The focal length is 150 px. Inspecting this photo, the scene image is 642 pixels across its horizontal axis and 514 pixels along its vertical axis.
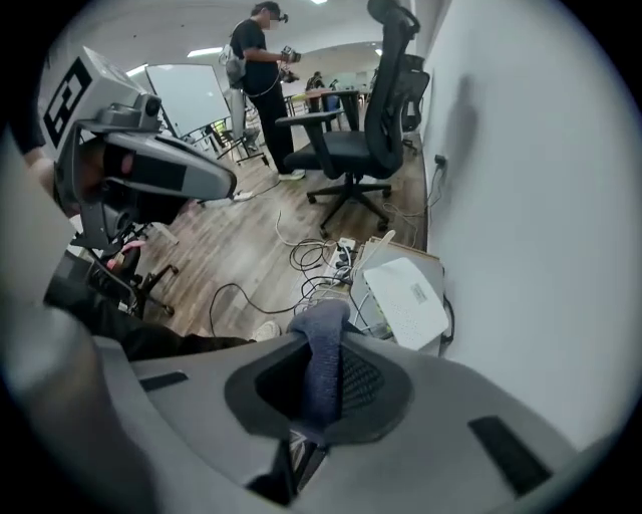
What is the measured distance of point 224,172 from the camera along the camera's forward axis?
3.72 inches

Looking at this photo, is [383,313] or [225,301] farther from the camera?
[225,301]

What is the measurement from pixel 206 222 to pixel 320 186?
1.221m

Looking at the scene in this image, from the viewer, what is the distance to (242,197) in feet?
4.614

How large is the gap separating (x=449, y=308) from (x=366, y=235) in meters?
0.655

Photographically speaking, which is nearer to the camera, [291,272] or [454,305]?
[454,305]

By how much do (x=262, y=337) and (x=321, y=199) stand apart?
105.2cm

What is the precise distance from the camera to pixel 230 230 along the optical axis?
115.6 centimetres

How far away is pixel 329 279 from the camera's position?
629 millimetres

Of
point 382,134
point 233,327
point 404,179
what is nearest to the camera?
point 382,134

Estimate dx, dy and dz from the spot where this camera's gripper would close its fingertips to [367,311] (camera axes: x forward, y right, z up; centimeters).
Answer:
(18.7, 9.4, -6.0)

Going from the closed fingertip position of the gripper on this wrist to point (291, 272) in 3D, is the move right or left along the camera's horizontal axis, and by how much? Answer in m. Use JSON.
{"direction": "left", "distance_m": 0.184}

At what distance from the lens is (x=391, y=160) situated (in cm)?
57.3

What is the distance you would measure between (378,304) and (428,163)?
137.5cm

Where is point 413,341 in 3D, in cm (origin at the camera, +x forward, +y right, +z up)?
(22.8, 15.9, -15.3)

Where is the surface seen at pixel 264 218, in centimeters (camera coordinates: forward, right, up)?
(116.2, -49.4, 31.0)

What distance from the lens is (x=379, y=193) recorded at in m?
1.135

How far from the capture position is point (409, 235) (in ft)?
2.790

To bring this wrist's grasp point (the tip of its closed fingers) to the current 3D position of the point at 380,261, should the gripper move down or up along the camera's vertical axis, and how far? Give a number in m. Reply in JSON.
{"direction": "up", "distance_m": 0.041}

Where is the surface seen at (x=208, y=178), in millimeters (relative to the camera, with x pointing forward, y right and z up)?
(84, -82, 55)

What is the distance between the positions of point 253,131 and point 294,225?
2.810 meters

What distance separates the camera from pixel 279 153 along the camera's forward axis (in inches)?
51.80

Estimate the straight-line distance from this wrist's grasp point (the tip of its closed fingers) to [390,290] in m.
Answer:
0.223

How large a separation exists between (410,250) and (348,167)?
44.6 cm

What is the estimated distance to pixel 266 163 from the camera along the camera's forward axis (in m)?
1.663

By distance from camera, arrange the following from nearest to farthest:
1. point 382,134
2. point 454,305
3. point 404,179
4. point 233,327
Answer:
point 454,305, point 382,134, point 233,327, point 404,179

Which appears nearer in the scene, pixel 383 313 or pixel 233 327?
pixel 383 313
